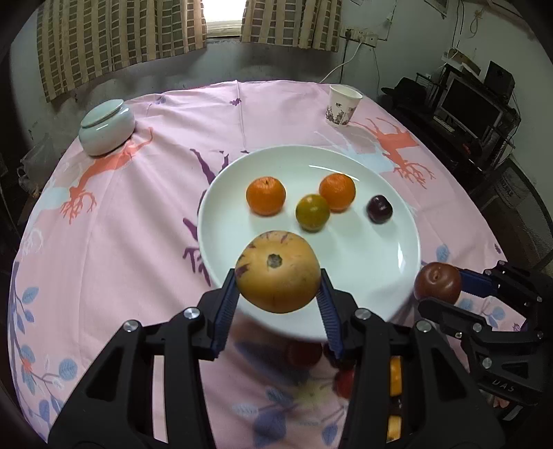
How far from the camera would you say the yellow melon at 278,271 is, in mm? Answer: 100 mm.
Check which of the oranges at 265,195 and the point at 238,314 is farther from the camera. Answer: The oranges at 265,195.
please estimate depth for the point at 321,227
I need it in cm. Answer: 24.6 cm.
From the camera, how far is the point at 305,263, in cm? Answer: 10.5 cm.
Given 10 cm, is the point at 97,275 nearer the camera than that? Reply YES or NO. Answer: NO.
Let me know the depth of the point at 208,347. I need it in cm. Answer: 6.5 cm.
